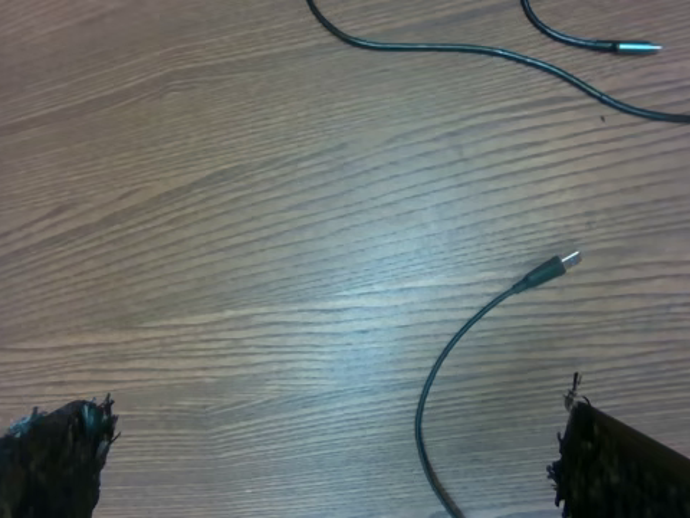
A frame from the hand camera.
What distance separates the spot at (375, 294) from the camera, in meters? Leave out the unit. 0.359
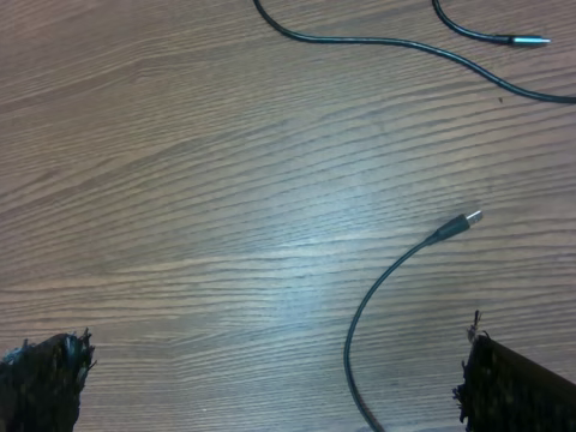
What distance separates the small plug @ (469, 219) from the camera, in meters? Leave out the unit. 0.334
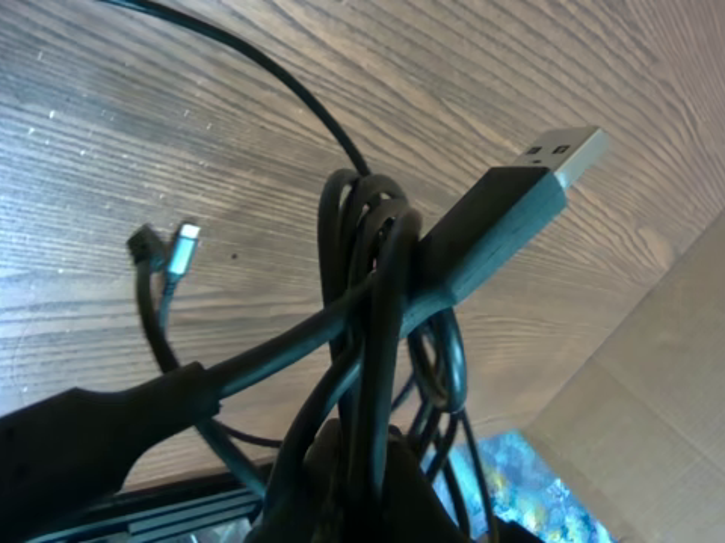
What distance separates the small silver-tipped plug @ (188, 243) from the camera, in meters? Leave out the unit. 0.271
